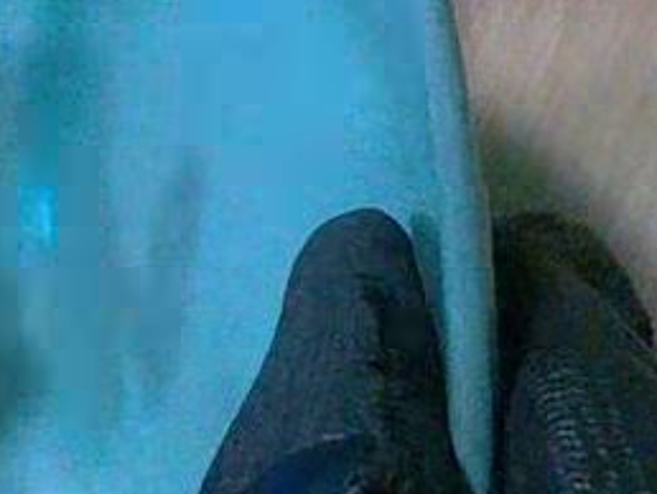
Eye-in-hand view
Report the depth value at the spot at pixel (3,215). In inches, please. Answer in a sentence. The spot at pixel (3,215) lies at roughly 9.2 in from the camera.
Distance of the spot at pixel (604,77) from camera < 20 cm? yes
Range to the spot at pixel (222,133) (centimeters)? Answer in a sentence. The distance between the lens and the spot at pixel (222,133) is 16.3 cm.
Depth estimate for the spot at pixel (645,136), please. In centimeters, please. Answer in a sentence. In this image, the depth of the spot at pixel (645,136) is roughly 15.0 cm.
